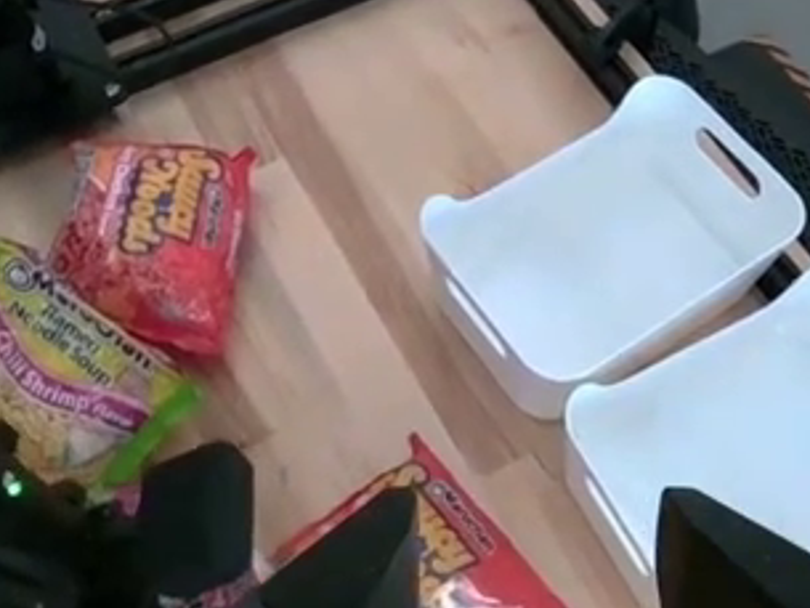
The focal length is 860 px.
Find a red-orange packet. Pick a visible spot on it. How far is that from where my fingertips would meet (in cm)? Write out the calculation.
Where the fingertips would meet: pixel (546, 531), depth ≈ 10.9 cm
Red-orange packet: pixel (147, 242), depth ≈ 52.0 cm
Forward = object depth - fingertip depth = 52.0 - 10.9 = 41.1 cm
Right of the fingertips ≈ -20.2 cm
Down from the fingertips ≈ -10.5 cm
Distance = √(forward² + right² + down²) = √(41.1² + (-20.2)² + (-10.5)²) = 47.0 cm
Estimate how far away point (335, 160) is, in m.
0.601
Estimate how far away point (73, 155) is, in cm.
60.1
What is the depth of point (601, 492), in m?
0.443
